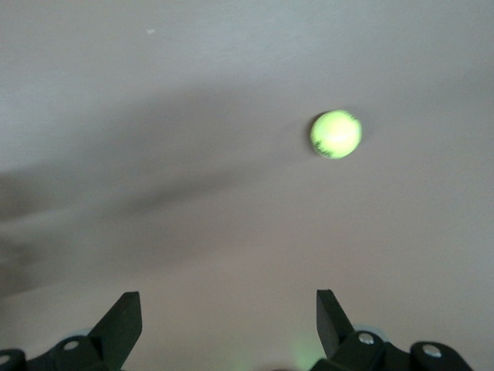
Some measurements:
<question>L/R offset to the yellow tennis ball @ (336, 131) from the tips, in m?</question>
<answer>0.14 m to the right</answer>
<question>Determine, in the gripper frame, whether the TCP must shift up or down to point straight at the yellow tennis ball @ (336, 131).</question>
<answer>up</answer>
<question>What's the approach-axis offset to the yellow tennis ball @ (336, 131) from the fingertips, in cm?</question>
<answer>26 cm</answer>
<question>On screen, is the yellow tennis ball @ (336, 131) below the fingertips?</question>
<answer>no</answer>
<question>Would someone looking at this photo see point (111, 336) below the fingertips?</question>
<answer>yes</answer>
